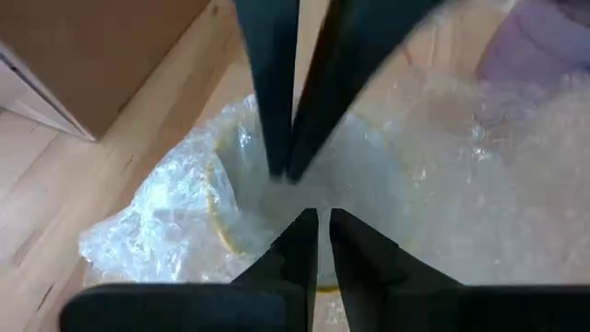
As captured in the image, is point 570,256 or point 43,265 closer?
point 43,265

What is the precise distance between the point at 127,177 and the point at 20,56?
0.321ft

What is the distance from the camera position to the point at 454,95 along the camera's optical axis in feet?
1.011

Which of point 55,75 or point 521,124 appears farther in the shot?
point 521,124

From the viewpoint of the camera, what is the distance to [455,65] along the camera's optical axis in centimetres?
32.9

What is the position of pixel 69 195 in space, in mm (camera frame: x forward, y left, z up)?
(217, 168, -19)

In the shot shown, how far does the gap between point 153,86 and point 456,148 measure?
0.928ft

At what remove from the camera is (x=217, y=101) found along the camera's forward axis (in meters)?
0.268

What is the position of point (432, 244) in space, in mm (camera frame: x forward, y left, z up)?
(231, -105, -59)

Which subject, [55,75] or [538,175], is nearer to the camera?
[55,75]

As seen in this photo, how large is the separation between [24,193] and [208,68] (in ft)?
0.573

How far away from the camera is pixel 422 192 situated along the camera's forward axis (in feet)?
0.824

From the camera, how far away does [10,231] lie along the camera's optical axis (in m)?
0.202

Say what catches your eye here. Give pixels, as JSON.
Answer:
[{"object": "bubble wrap", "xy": [276, 199]}]

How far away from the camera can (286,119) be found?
100 mm

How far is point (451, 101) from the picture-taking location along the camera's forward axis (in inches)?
11.94

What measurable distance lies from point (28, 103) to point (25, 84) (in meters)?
0.038

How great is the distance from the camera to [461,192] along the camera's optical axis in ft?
0.842
